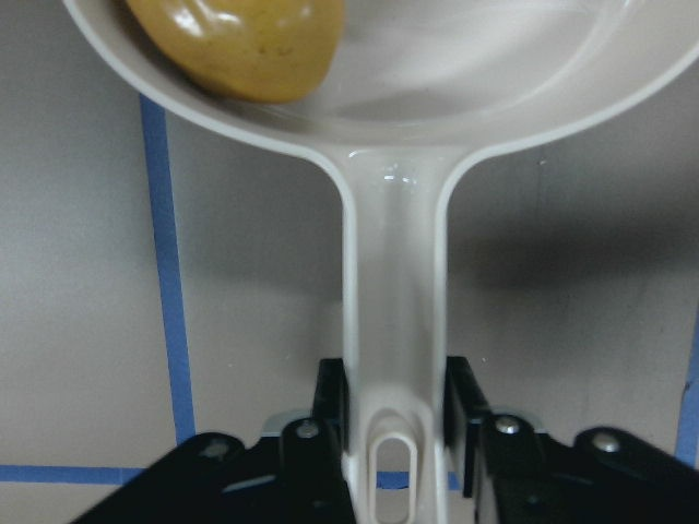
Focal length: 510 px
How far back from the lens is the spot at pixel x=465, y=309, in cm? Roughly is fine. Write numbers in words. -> Twenty-two centimetres.
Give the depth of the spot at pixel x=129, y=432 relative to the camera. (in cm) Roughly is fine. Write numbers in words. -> Twenty-four centimetres.
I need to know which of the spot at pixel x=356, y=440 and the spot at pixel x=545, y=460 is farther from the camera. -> The spot at pixel x=356, y=440.
